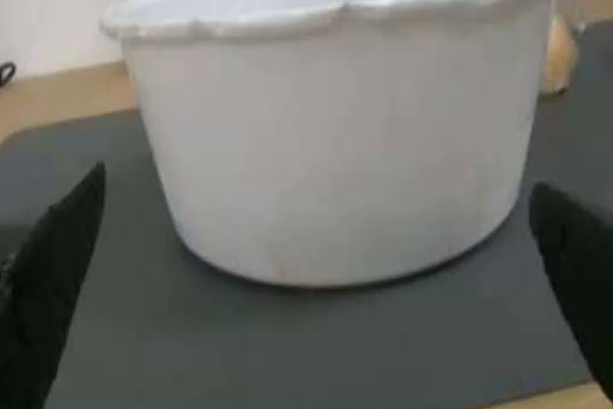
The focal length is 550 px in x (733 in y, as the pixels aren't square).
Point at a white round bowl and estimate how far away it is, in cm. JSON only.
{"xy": [339, 99], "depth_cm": 19.5}
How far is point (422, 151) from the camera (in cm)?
20.8
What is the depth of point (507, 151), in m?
0.233
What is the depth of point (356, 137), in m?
0.201
